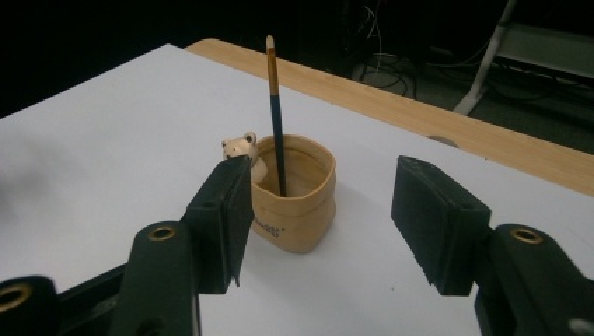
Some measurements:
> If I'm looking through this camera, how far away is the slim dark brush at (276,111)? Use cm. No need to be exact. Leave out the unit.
25
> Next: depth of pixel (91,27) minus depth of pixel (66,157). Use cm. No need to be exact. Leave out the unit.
37
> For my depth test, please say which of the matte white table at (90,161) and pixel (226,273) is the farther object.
matte white table at (90,161)
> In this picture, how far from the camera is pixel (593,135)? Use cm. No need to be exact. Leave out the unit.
135
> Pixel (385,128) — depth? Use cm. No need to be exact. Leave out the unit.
38
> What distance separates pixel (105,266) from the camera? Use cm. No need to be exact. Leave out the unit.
27
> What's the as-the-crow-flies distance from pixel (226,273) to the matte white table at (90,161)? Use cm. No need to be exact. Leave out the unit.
39
